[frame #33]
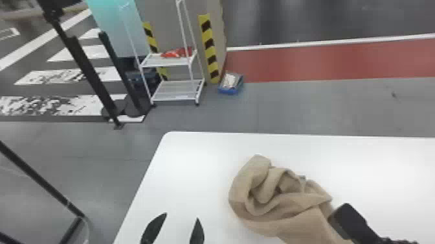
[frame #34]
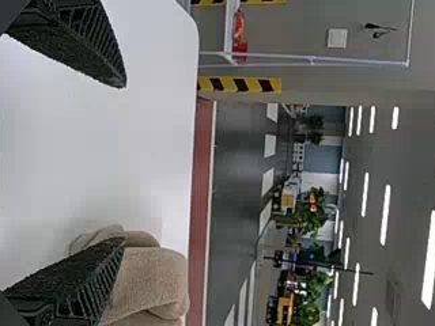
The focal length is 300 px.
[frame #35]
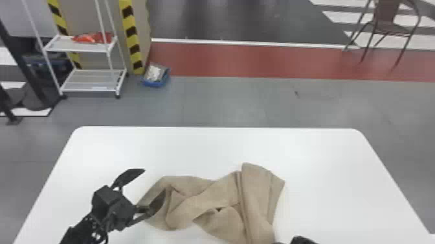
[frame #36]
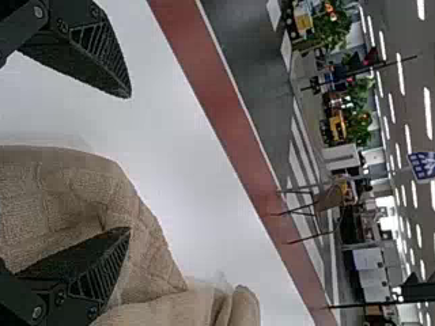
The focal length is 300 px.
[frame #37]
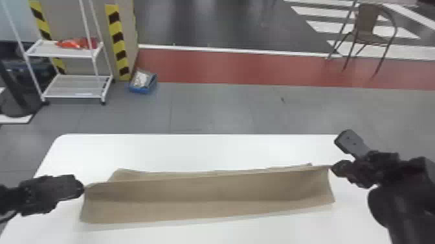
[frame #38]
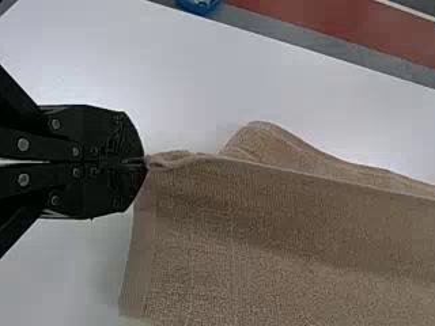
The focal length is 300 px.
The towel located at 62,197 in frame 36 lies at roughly twenty-four centimetres from the camera.
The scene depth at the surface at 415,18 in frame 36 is five hundred thirty-six centimetres.
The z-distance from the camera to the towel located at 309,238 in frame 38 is twenty-four centimetres.
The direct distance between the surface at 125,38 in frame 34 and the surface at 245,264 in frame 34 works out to five hundred fifty-six centimetres.
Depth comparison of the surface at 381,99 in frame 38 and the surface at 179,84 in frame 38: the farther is the surface at 381,99 in frame 38.
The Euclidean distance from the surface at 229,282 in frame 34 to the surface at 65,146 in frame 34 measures four hundred fifty-five centimetres.
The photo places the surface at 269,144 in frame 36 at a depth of three hundred eighty-six centimetres.
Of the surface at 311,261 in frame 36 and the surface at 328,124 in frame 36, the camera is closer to the surface at 311,261 in frame 36.
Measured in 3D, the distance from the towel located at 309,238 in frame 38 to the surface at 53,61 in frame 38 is twenty-nine centimetres.
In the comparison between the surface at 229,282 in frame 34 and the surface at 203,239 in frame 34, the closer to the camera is the surface at 203,239 in frame 34.
